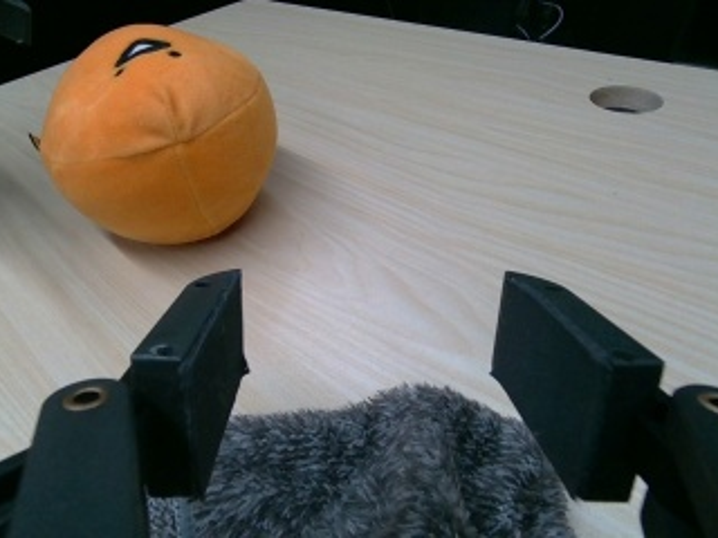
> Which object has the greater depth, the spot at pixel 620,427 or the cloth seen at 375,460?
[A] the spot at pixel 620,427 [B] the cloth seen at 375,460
B
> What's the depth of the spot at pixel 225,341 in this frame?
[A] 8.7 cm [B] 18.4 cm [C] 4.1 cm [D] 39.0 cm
A
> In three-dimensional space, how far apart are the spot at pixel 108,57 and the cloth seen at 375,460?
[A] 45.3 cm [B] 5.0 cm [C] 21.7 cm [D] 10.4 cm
C
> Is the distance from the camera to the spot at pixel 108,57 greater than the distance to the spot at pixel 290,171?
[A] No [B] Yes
A
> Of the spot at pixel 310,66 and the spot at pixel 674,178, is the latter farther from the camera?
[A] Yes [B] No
B
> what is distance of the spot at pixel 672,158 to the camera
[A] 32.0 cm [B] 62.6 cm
A
